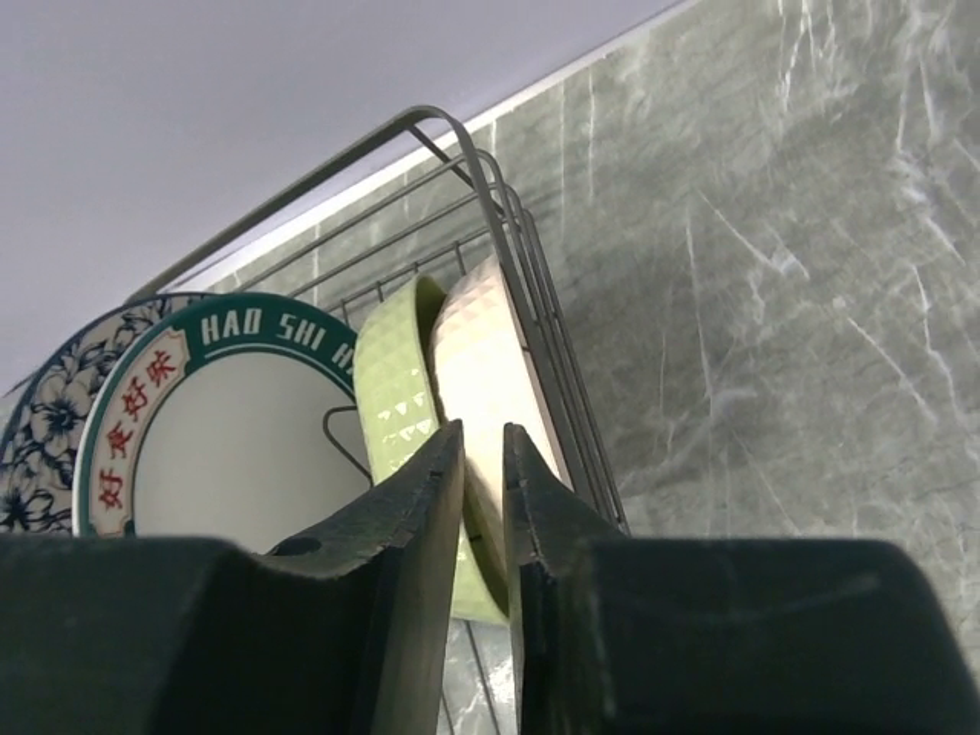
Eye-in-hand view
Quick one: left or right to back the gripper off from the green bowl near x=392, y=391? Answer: right
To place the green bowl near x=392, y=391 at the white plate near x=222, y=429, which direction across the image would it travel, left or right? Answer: left
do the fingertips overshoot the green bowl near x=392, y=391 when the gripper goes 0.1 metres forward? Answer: yep
